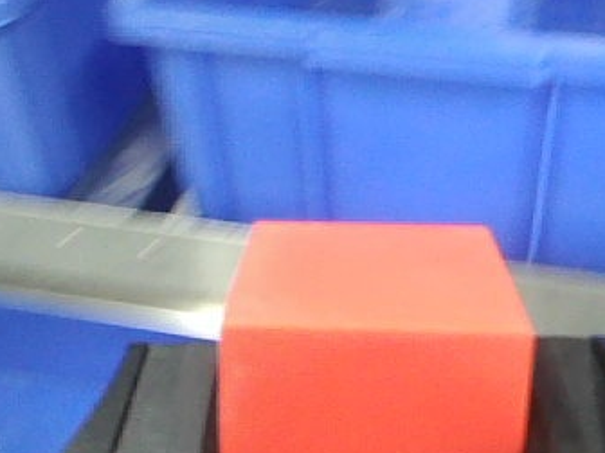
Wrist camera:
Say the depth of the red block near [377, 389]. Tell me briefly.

Looks like 10.3cm.

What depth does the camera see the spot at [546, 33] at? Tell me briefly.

Roughly 75.4cm.

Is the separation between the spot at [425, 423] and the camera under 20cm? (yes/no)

Yes

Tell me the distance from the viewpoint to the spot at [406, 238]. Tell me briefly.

Somewhere near 13.3cm.

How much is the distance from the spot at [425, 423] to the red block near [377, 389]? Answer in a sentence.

It's about 0.8cm.

